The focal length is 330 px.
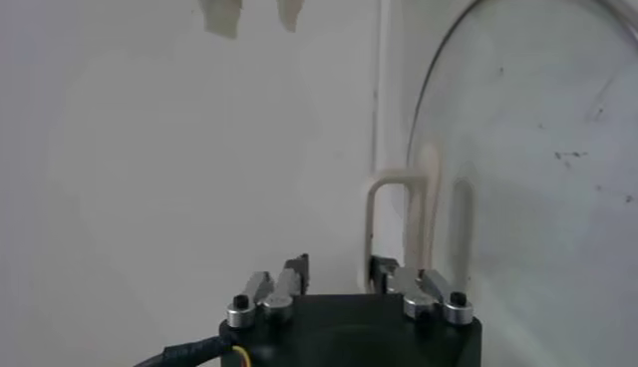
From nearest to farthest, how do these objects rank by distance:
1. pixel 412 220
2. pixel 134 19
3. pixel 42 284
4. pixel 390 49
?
1. pixel 412 220
2. pixel 390 49
3. pixel 134 19
4. pixel 42 284

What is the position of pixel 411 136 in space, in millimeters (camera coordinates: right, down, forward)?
(88, -50, 324)

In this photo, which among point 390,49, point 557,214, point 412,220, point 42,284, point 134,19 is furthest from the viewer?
point 42,284

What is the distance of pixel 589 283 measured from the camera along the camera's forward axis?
0.380ft

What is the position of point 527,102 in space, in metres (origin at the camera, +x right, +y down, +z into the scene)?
(0.094, -0.039, 0.149)

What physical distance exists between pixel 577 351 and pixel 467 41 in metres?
0.177

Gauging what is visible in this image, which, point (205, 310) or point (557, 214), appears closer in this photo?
point (557, 214)

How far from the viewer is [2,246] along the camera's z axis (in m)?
0.644

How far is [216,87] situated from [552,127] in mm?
549

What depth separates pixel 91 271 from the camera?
2.178 ft

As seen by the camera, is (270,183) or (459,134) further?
(270,183)

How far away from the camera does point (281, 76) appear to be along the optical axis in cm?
57.3

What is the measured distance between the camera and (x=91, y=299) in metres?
0.680

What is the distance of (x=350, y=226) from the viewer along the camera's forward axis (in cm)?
62.5

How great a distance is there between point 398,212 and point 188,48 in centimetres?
45.2

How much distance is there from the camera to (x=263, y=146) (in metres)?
0.601

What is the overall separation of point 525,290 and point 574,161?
6.4cm

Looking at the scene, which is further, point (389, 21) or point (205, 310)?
point (205, 310)

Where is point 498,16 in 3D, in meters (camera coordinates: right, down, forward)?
(0.094, -0.090, 0.172)

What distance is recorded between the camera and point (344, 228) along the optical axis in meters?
0.626

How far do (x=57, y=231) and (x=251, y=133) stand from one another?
1.441 feet

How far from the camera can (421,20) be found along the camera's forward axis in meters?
0.309

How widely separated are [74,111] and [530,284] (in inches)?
28.21
